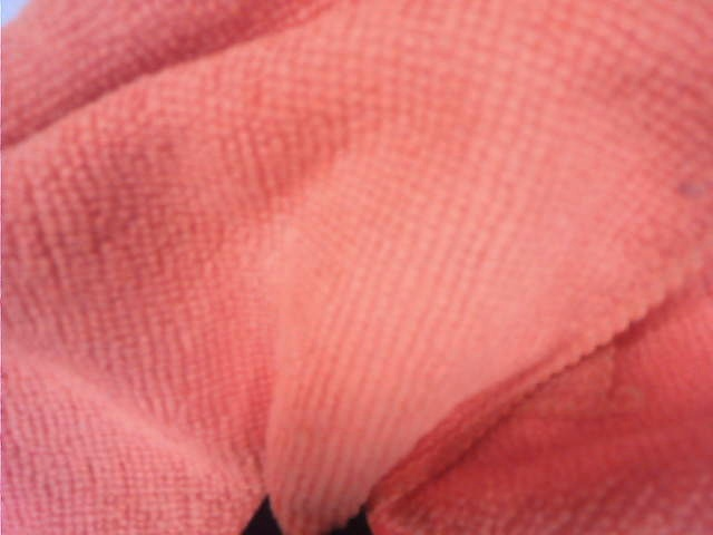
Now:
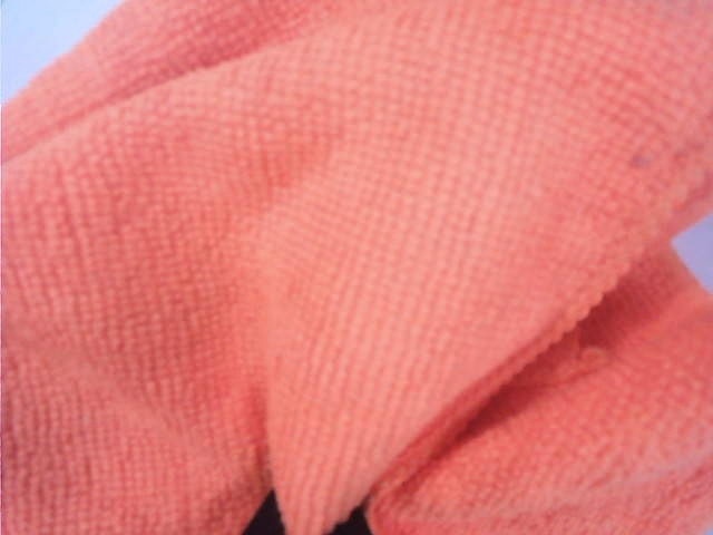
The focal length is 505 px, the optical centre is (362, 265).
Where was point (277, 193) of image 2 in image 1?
moved
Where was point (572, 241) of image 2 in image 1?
moved
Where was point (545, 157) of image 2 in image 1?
moved
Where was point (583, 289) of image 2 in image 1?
moved
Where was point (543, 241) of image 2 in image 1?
moved
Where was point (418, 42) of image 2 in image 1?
moved
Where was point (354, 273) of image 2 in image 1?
moved
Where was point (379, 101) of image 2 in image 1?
moved
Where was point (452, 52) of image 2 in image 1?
moved
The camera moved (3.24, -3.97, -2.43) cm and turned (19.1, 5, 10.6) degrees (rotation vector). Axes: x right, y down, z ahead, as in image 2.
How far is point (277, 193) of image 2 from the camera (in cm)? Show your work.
In image 1: it moved, so can't triangulate
Estimated depth ~ 8.4 cm
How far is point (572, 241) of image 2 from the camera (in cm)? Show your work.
In image 1: it moved, so can't triangulate
Estimated depth ~ 7.5 cm
